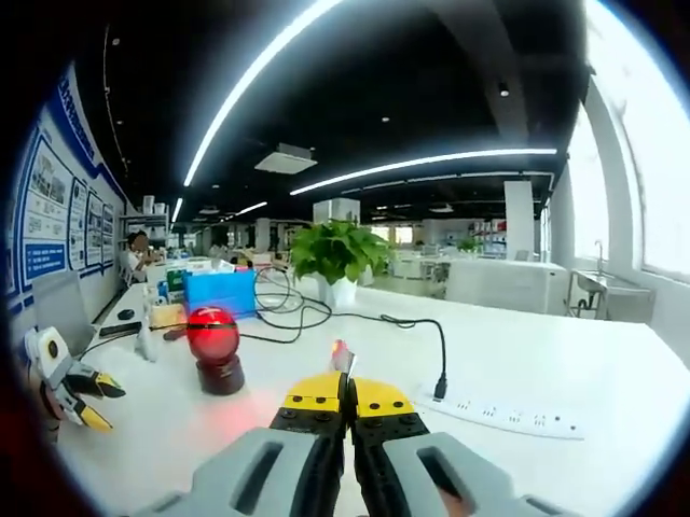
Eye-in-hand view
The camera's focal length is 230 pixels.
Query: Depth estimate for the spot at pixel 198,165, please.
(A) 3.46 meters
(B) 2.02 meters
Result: (A)
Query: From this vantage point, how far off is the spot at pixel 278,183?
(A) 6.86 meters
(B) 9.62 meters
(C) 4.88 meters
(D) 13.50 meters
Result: (C)
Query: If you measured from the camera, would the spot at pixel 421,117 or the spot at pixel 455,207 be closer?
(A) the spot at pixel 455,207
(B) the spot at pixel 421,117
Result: (B)
